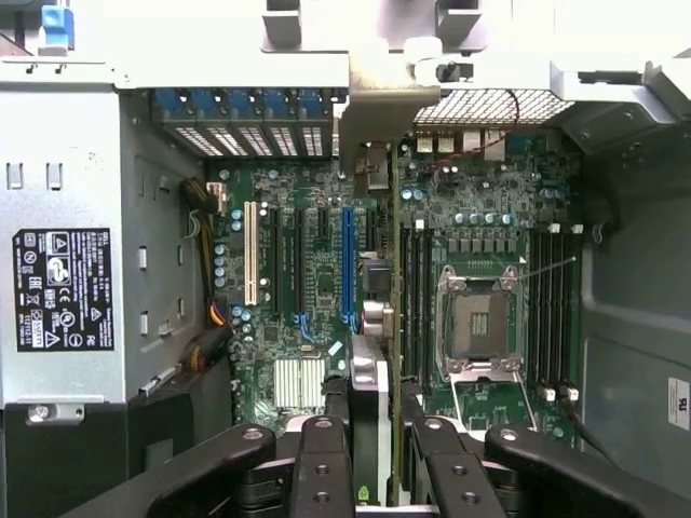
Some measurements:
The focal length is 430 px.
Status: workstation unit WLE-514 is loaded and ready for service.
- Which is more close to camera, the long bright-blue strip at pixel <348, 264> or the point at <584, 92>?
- For the long bright-blue strip at pixel <348, 264> versus the point at <584, 92>, closer to the camera is the point at <584, 92>.
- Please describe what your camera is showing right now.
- I'm looking down into an open desktop computer case with a circuit board full of slots and connectors inside. My black gripper fingers reach in from the bottom of the view, and a thin board seen edge-on stands between them. A metal box with a printed label is on the left side of the case.
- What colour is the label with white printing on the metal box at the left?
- The label is black.
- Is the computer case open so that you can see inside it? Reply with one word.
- Yes
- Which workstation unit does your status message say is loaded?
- The status message says unit WLE-514 is loaded.
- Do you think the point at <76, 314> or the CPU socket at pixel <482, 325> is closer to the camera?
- In the comparison between the point at <76, 314> and the CPU socket at pixel <482, 325>, the closer to the camera is the point at <76, 314>.
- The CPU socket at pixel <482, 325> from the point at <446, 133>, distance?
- The distance from the CPU socket at pixel <482, 325> to the point at <446, 133> is 16.8 centimeters.
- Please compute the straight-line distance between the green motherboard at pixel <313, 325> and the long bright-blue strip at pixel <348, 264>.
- The Euclidean distance from the green motherboard at pixel <313, 325> to the long bright-blue strip at pixel <348, 264> measures 6.1 centimeters.
